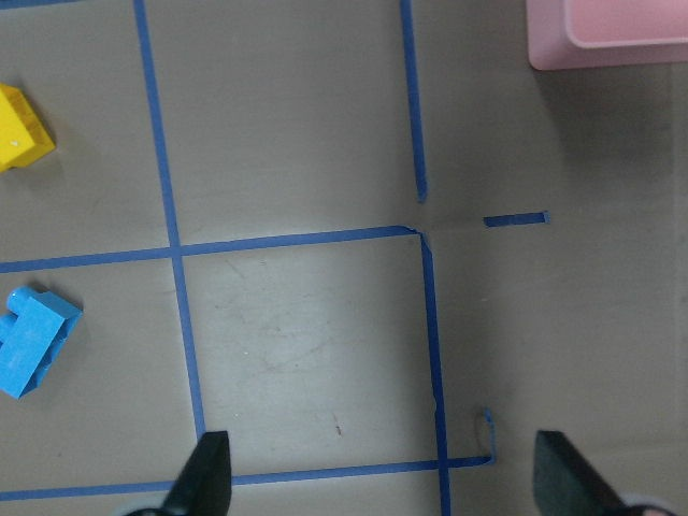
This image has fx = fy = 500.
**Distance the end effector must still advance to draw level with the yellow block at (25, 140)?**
11.4 inches

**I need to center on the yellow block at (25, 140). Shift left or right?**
left

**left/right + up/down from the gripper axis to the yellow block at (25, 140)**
left 11.7 inches / up 5.1 inches

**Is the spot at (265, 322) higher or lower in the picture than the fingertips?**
higher

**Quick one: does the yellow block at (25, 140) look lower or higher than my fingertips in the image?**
higher

